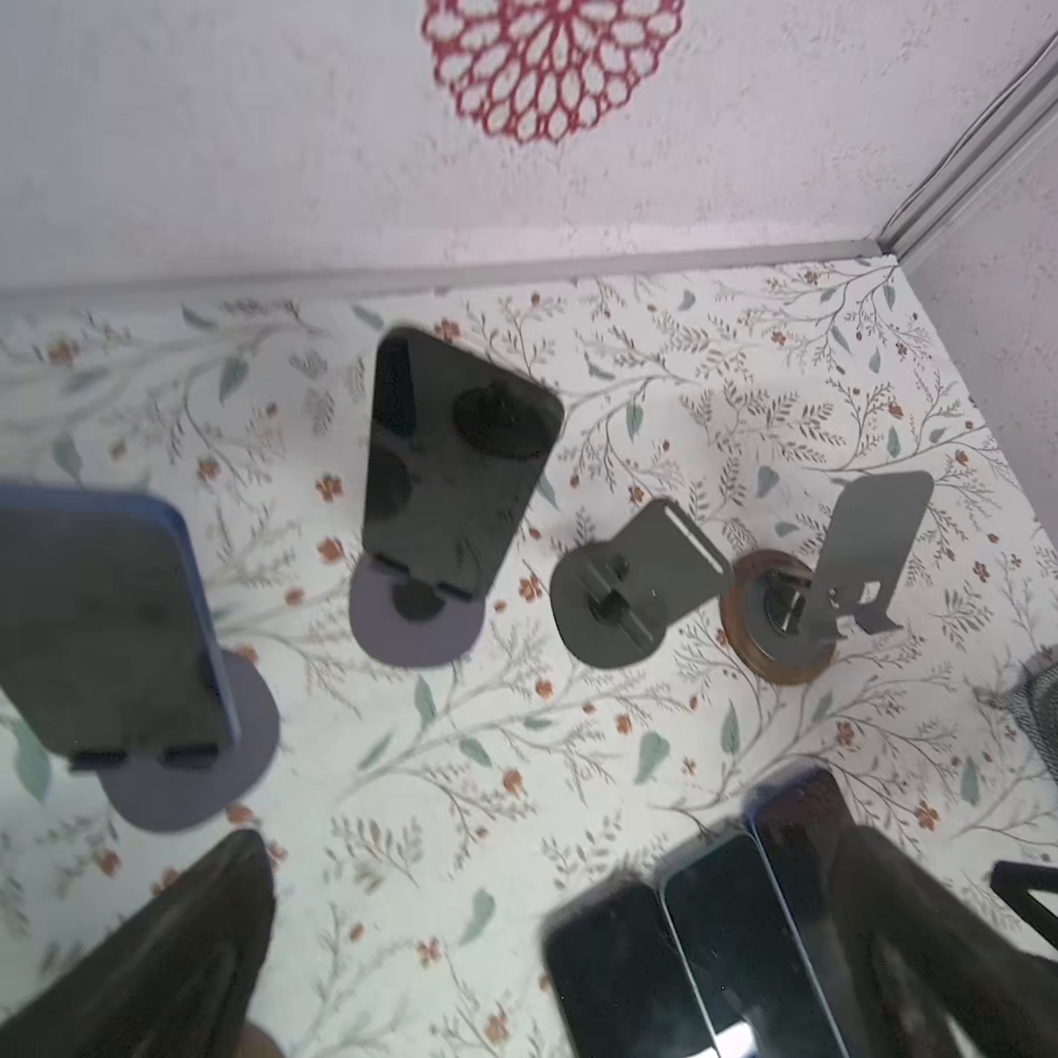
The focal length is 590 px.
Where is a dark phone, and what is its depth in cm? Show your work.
Position in the image: (766, 1011)
Endpoints: (694, 981), (794, 938)
Span in pixels = sqrt((794 - 694)**2 + (981 - 938)**2) = 109 px
True span ~ 6.4 cm
Distance from the camera = focal length * true span / span in pixels = 590 * 6.4 / 109 = 34.6 cm
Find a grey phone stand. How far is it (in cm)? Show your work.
Position in the image: (631, 582)
Endpoints: (594, 543), (666, 626)
Span in pixels = sqrt((666 - 594)**2 + (626 - 543)**2) = 110 px
True span ~ 6.1 cm
Distance from the camera = focal length * true span / span in pixels = 590 * 6.1 / 110 = 32.7 cm
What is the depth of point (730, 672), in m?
0.394
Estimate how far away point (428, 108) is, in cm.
36.2
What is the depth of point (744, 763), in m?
0.375
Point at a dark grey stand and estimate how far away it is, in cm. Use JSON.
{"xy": [167, 799], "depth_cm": 28.9}
